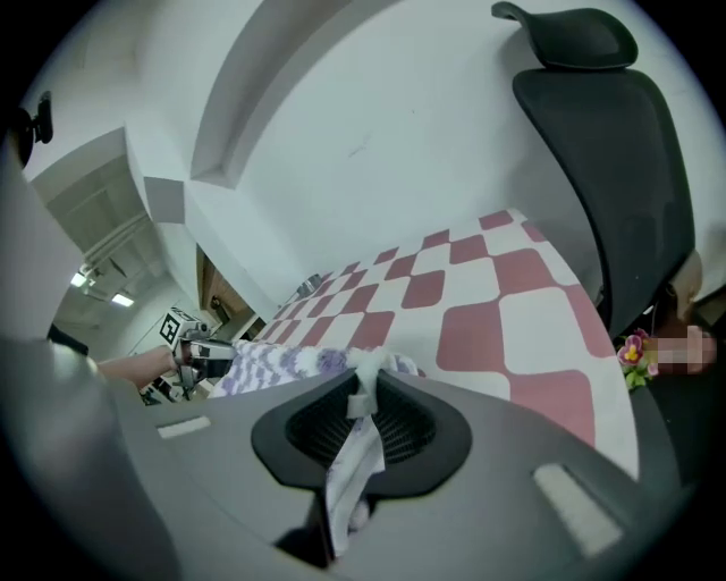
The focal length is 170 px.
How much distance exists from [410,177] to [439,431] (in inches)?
18.79

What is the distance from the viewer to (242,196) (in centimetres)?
64.6

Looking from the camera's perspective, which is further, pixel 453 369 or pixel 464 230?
pixel 464 230

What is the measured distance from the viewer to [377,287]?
1.149 ft

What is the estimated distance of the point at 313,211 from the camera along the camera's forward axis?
0.560 m

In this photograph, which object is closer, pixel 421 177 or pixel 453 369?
pixel 453 369

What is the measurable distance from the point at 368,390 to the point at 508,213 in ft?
1.322

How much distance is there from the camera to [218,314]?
2186 millimetres

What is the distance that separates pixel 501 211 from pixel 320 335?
1.524 ft

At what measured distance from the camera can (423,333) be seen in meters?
0.195

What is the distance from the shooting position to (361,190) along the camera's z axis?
452mm

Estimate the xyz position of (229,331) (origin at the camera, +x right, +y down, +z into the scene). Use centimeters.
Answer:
(-123.6, 41.2, 130.7)

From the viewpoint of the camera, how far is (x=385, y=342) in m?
0.218

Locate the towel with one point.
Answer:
[297,367]

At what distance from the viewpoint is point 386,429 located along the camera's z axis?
8.5cm

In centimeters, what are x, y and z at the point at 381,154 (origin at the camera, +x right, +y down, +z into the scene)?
(4.4, -33.6, 37.1)

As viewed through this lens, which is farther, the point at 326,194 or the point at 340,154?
the point at 326,194

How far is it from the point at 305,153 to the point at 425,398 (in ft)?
2.043
